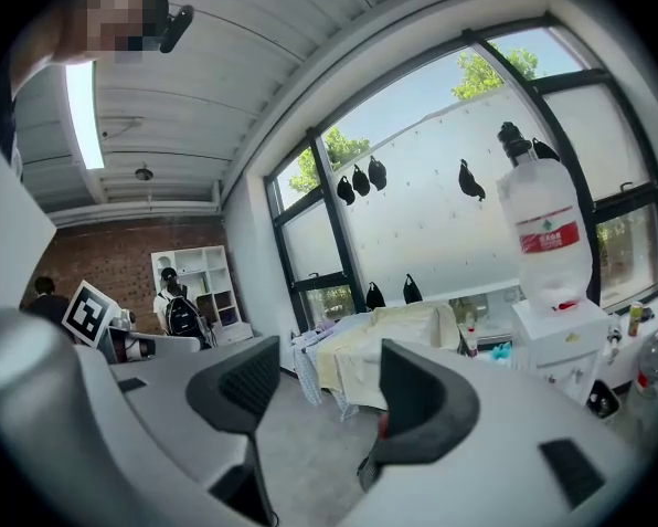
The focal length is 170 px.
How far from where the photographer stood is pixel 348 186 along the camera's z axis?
52.06 inches

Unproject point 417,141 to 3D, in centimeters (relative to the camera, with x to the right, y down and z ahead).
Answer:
(62.2, -84.9, 92.9)

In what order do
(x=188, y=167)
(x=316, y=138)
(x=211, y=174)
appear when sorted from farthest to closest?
(x=211, y=174)
(x=188, y=167)
(x=316, y=138)

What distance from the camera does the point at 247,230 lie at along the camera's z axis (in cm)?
195.0

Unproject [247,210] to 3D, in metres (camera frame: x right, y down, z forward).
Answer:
(-1.003, -0.653, 1.891)

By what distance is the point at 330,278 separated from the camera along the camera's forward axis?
5.082 ft

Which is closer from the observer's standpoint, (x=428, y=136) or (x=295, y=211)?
(x=428, y=136)

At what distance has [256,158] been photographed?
1.628 m

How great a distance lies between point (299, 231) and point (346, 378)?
1521mm

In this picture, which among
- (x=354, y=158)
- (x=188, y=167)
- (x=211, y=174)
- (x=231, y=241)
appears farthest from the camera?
(x=231, y=241)

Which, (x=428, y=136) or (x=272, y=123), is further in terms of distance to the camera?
(x=272, y=123)

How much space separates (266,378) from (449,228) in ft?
3.963

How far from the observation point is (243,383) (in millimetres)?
59

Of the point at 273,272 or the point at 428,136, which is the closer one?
the point at 428,136

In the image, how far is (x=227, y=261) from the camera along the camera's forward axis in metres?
2.495

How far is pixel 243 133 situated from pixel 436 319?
2410 millimetres

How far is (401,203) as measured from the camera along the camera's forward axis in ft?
3.615

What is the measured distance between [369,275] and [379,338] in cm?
82.5

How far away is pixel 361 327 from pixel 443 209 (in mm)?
896

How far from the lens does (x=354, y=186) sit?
129.1 cm

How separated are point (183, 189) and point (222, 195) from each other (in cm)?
62.4

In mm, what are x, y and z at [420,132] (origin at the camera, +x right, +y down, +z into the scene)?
(640, -923, 900)

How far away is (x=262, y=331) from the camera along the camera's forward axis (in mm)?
2145
